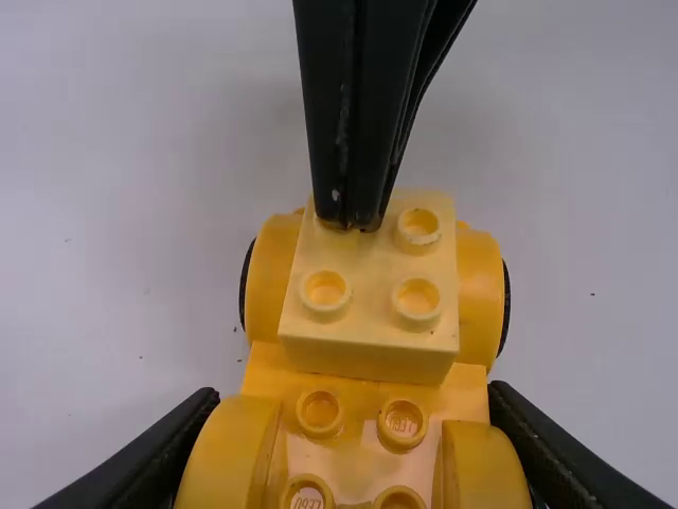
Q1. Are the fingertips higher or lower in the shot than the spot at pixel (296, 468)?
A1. Higher.

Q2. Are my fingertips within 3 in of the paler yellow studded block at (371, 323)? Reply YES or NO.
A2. YES.

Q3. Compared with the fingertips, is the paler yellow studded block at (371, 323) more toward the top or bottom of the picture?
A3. Top.

